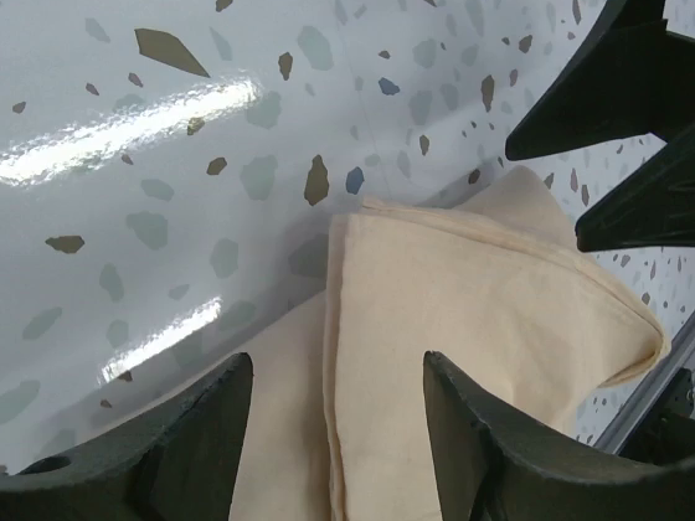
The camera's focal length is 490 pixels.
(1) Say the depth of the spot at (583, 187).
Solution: Approximately 42.4 centimeters.
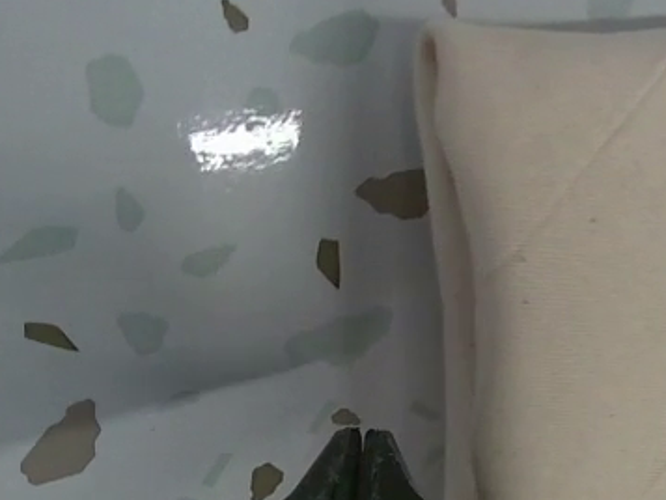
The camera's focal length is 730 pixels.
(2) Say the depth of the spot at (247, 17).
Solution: Approximately 13.1 centimeters.
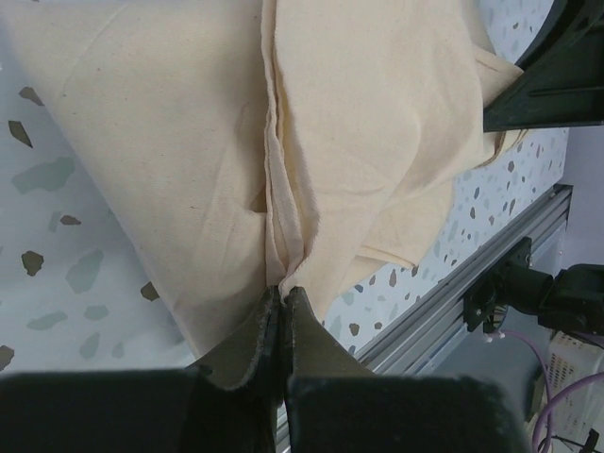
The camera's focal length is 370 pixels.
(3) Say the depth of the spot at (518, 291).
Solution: Approximately 51.9 centimeters.
